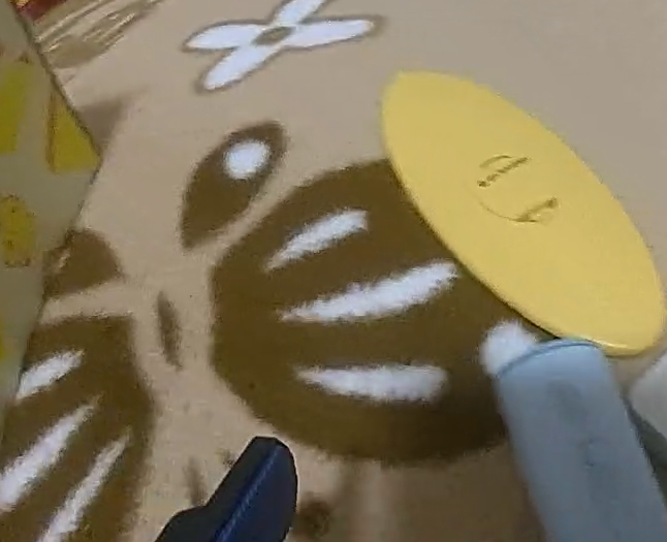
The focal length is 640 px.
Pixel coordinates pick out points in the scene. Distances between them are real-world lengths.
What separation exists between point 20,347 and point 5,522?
63 millimetres

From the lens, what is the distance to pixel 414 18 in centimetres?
28.5

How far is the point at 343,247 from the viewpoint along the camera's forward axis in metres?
0.205

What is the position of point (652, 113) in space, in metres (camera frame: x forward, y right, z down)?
(0.209, 0.115, -0.060)

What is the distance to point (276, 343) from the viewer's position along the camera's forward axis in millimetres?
192

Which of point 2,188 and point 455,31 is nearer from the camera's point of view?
point 2,188

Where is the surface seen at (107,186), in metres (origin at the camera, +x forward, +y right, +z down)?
(0.260, -0.098, -0.035)

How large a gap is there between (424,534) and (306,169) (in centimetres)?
13.5

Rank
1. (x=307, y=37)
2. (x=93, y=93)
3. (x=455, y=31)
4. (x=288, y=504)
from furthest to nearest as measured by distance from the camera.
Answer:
(x=93, y=93)
(x=307, y=37)
(x=455, y=31)
(x=288, y=504)

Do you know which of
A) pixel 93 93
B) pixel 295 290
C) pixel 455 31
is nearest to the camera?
pixel 295 290

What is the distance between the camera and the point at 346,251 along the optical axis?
0.204 meters

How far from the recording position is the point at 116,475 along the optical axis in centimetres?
18.1

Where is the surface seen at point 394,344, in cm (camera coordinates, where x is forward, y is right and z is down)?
(18.0, 1.7, 2.1)

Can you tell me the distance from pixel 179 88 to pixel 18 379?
0.505ft

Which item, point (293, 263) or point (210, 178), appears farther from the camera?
point (210, 178)

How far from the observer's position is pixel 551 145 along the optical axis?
0.200m

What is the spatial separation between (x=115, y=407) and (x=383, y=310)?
93 mm

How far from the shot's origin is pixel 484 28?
0.265 metres

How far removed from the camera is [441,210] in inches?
7.72

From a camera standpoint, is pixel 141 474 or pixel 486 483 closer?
pixel 486 483

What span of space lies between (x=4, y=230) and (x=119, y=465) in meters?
0.093

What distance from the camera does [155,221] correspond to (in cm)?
23.7
